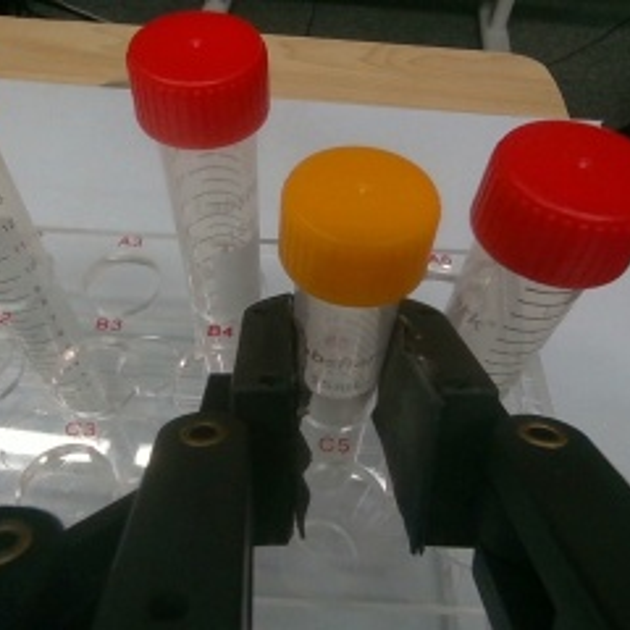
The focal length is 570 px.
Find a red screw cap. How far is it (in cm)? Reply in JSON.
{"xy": [195, 59], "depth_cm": 8.0}
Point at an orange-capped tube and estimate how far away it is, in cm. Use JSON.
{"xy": [358, 206], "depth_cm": 5.9}
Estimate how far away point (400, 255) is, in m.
0.06
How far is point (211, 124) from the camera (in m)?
0.08
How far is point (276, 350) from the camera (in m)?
0.08
